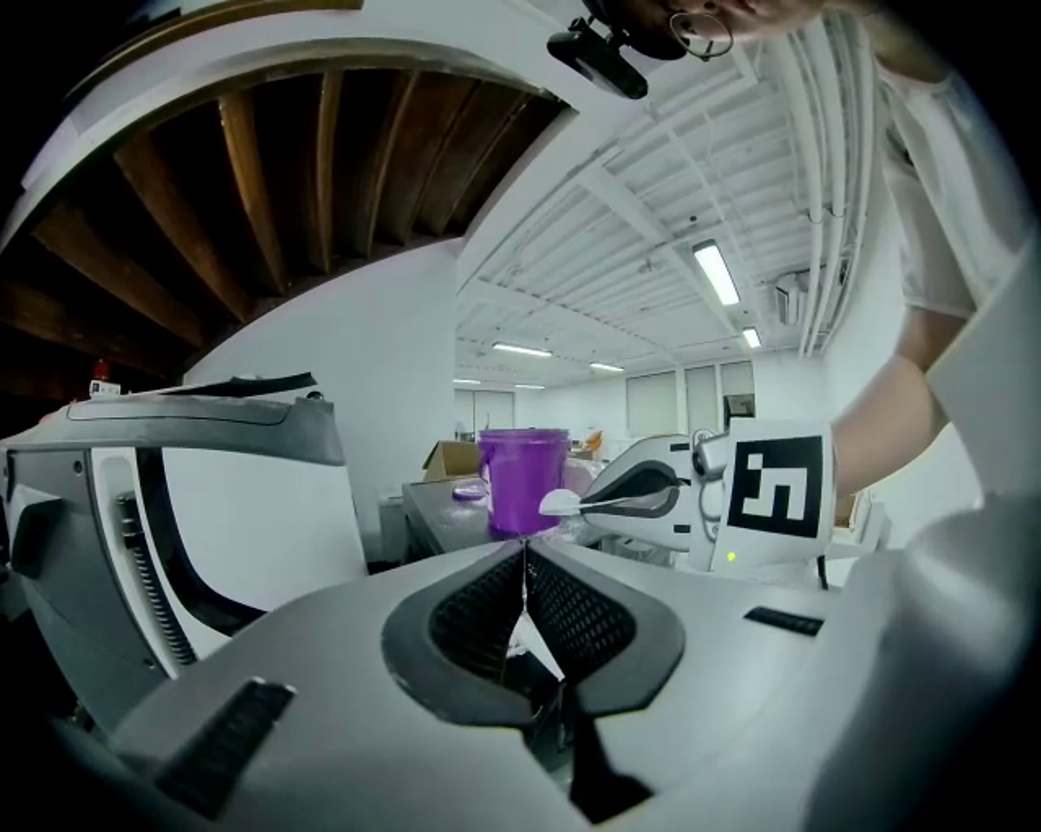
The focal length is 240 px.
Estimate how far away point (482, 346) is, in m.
3.959
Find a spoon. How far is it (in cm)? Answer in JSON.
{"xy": [560, 504], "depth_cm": 22.5}
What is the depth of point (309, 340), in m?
1.130
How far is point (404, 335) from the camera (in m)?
1.519
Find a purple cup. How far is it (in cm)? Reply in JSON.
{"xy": [522, 480], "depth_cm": 37.3}
